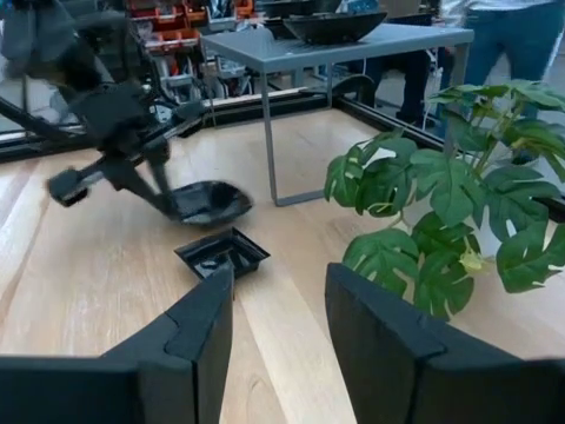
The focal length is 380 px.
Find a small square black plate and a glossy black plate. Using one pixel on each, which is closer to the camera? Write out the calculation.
Small square black plate: at (226, 247), depth: about 34.9 cm
Glossy black plate: at (212, 201), depth: about 40.7 cm
Comparison: 34.9 < 40.7
Answer: small square black plate
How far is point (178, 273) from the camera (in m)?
0.334
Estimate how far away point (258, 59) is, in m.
0.358
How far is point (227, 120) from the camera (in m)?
0.691
